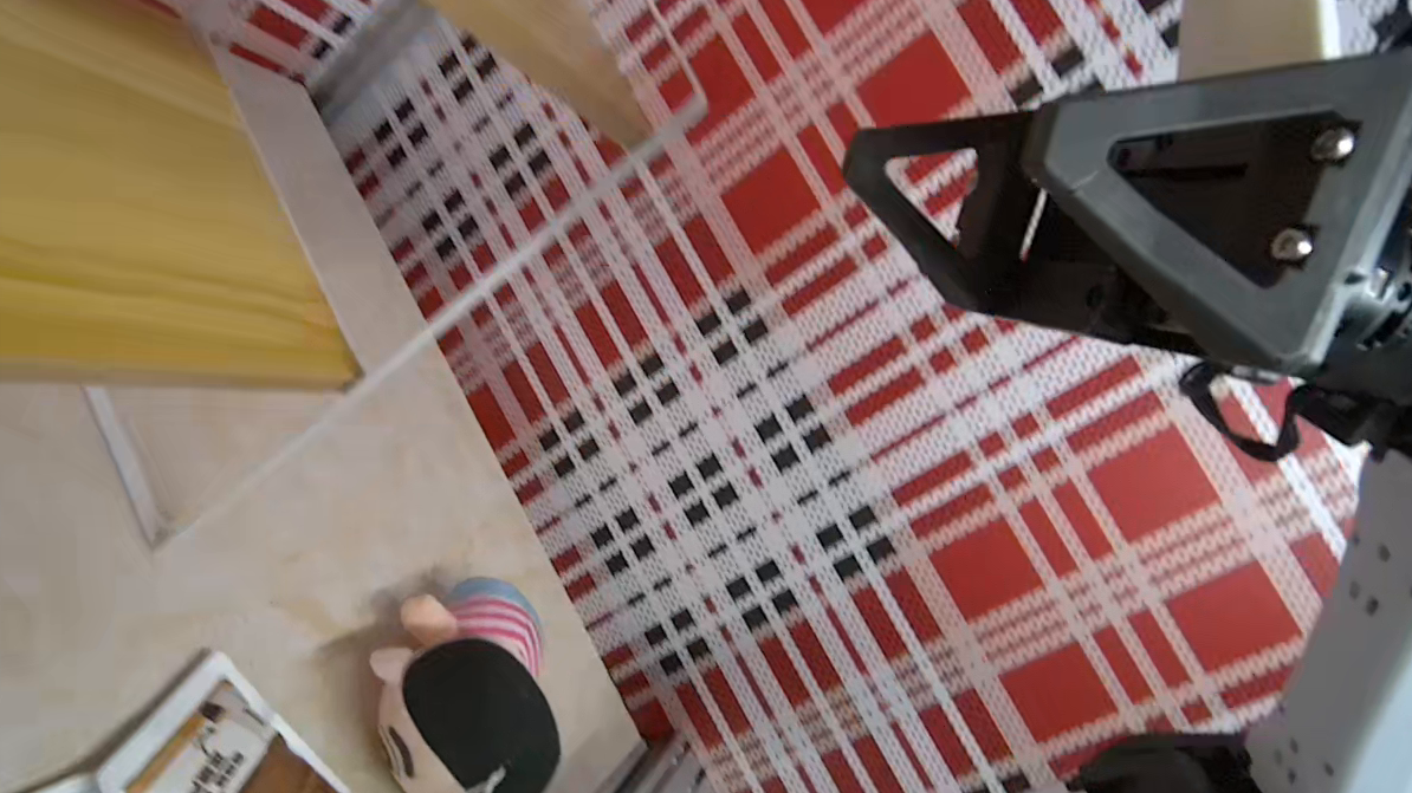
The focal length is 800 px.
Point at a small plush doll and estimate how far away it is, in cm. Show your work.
Location: (468, 729)
Edges: (379, 724), (544, 697)
Size in pixels = sqrt((544 - 379)**2 + (724 - 697)**2) = 167 px
Real size ~ 9.6 cm
Distance from the camera = focal length * real size / size in pixels = 800 * 9.6 / 167 = 46.0 cm
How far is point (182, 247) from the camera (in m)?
0.32
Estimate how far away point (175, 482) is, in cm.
46.5
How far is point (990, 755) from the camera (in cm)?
70.6
